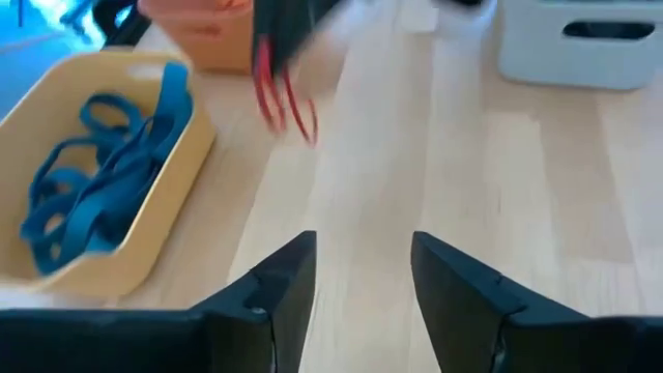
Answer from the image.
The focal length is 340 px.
distance camera the yellow basket at (x=42, y=122)
No need to be exact. Answer: About 0.29 m.
Is the yellow basket at (x=42, y=122) on the left or right of the gripper as seen in the photo? Answer: Left.
